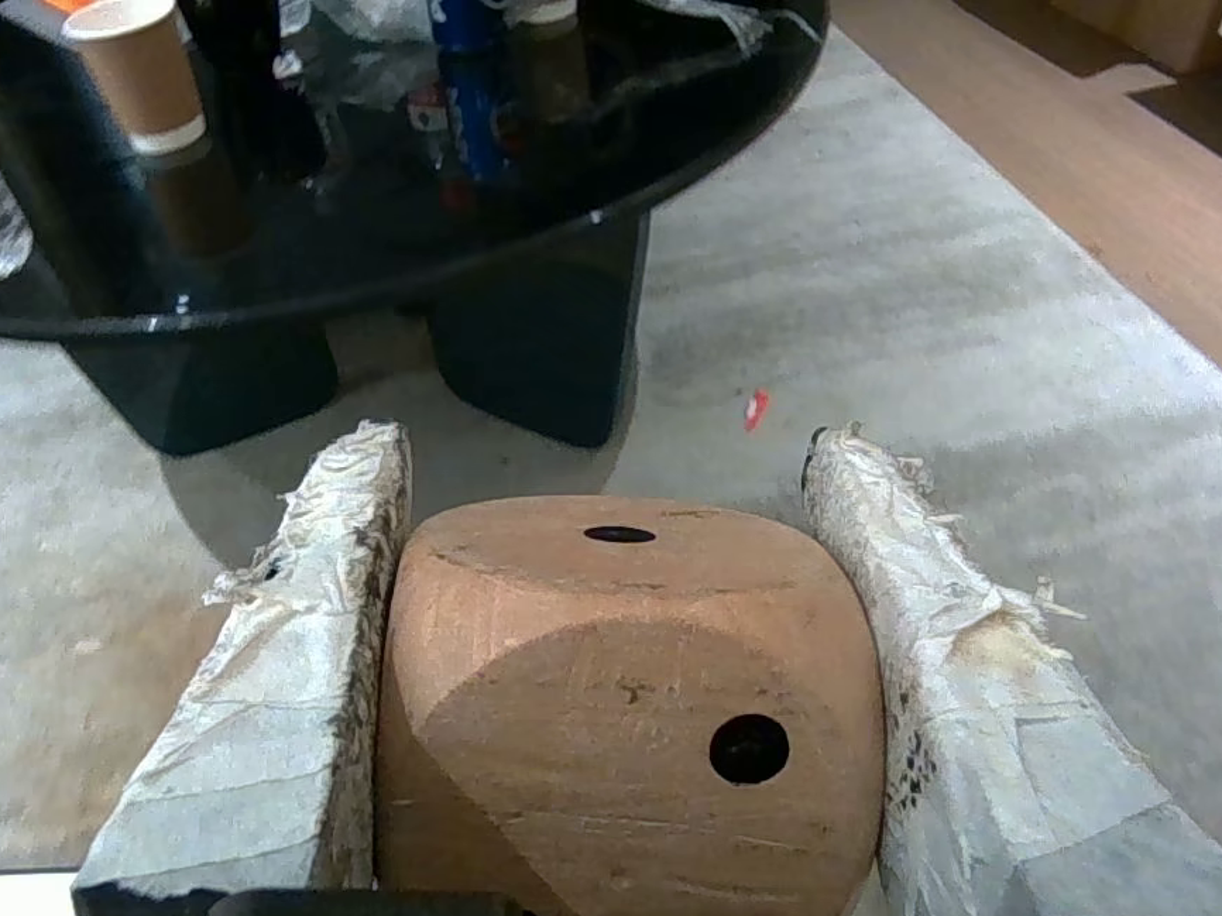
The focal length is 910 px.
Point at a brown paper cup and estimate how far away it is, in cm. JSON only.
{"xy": [137, 82], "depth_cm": 66.5}
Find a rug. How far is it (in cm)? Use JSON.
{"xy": [871, 287], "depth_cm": 119.3}
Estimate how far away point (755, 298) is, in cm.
119.9
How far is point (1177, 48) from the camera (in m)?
1.467
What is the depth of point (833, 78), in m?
1.585
